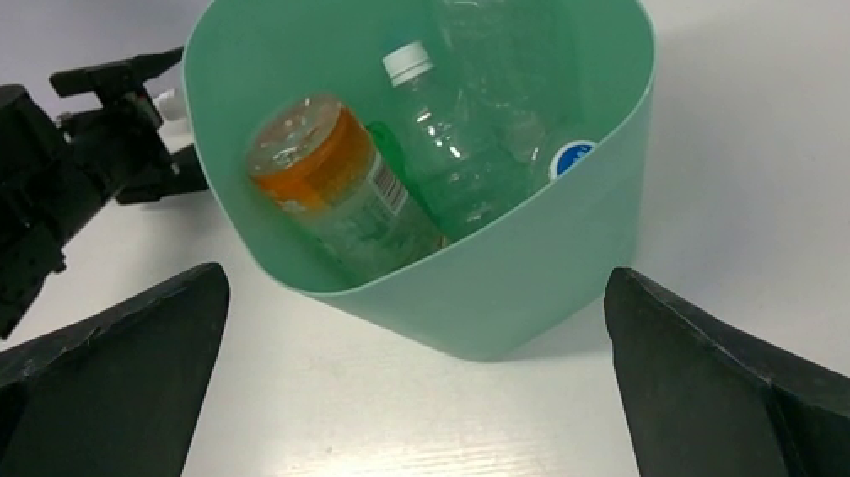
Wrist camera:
<question>The white cap at x=410, y=59, the bottle at x=312, y=159: which is nearer to the fingertips?</question>
<answer>The bottle</answer>
